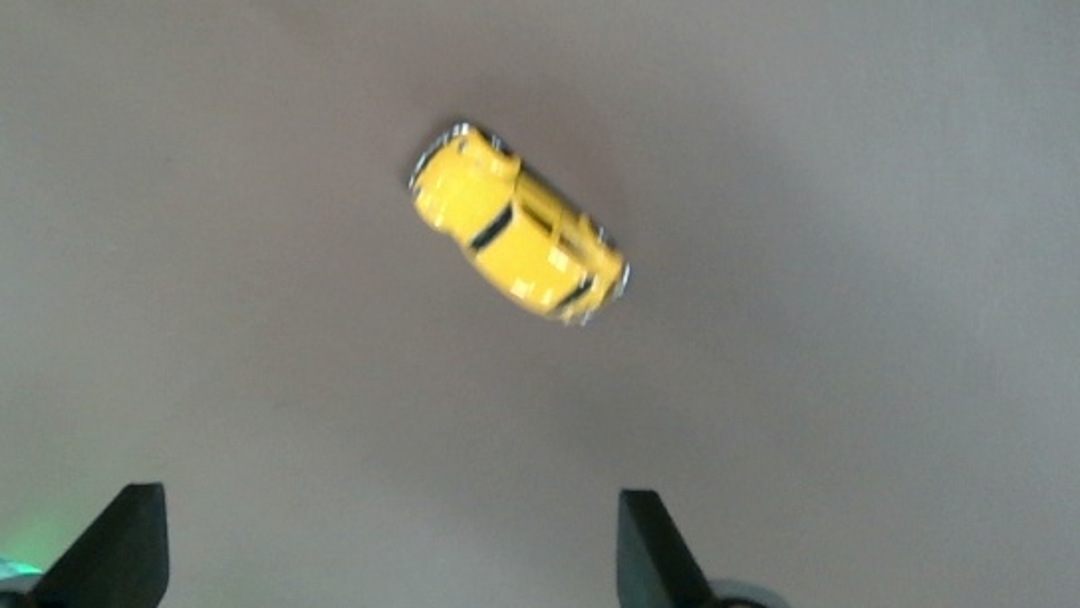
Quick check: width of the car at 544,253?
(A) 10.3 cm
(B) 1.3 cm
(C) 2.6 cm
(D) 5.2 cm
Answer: D
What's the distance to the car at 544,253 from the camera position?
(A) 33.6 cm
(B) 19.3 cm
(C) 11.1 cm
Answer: A
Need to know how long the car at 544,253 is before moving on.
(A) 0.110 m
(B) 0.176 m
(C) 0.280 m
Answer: A
